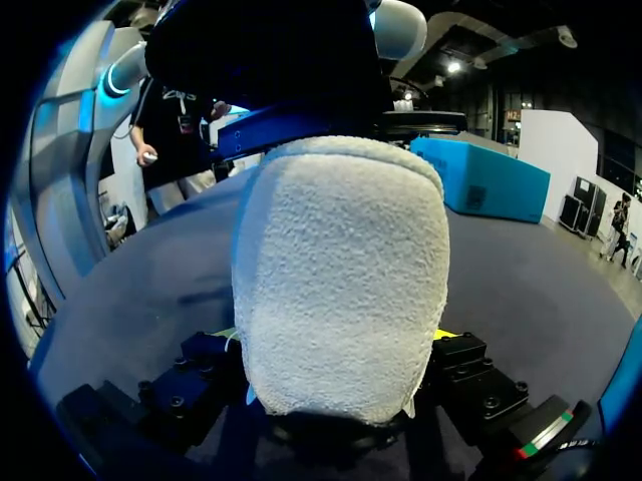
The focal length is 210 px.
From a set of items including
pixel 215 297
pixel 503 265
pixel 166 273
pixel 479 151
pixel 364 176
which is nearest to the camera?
pixel 364 176

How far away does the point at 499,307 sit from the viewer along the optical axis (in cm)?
15.1

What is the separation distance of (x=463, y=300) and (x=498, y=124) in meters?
7.273

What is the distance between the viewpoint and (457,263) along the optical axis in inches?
8.60

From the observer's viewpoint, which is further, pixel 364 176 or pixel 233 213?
pixel 233 213

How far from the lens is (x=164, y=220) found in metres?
0.332

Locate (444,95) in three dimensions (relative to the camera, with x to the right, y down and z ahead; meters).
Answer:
(3.590, -4.935, 4.900)

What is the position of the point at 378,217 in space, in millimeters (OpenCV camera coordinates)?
(10, -7, 49)

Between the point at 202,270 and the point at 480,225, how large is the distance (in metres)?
0.436

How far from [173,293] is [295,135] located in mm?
192

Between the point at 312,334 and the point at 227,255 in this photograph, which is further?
the point at 227,255

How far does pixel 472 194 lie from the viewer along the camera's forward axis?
0.342 meters

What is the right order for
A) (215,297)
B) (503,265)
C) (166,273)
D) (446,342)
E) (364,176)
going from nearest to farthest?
1. (364,176)
2. (446,342)
3. (215,297)
4. (166,273)
5. (503,265)

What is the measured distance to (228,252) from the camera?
234mm

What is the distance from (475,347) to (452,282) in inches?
5.59

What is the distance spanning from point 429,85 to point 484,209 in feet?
24.139

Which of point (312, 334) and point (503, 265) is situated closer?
point (312, 334)

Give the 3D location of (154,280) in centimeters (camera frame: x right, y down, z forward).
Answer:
(-20.8, 3.9, 17.6)

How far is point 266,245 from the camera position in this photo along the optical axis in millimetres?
51

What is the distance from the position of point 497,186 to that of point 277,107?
17.37 inches

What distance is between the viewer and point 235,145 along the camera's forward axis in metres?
0.089

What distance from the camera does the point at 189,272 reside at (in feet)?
0.639

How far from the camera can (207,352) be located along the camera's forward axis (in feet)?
0.198
